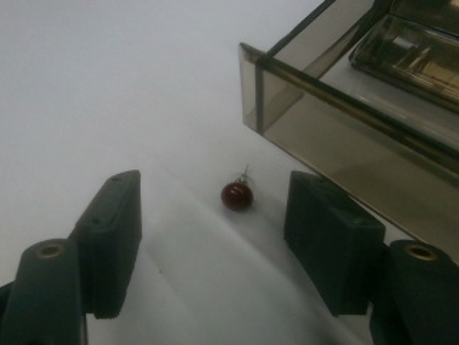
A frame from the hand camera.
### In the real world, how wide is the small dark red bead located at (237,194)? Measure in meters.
Close to 0.011 m.

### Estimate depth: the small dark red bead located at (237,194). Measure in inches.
About 4.3 in from the camera.

